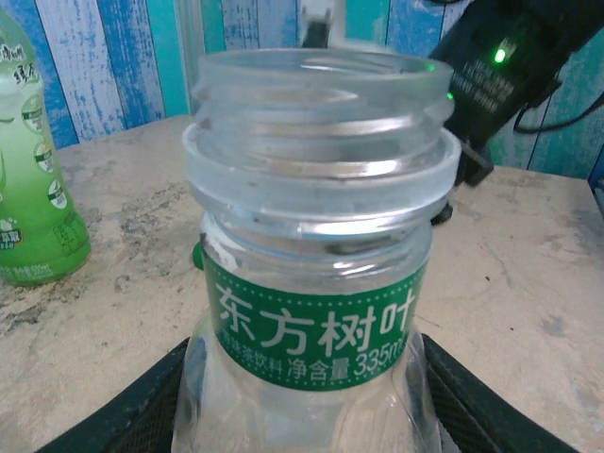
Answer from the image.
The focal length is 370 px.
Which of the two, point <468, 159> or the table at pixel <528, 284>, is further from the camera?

The farther one is the table at pixel <528, 284>.

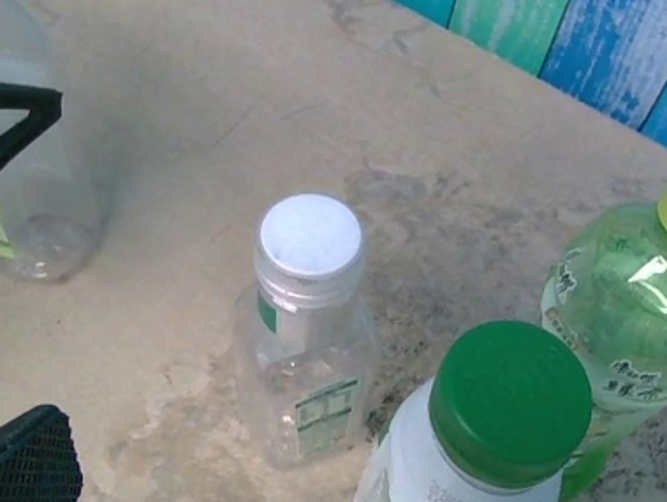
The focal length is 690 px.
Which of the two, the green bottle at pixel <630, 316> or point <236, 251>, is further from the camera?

The farther one is point <236, 251>.

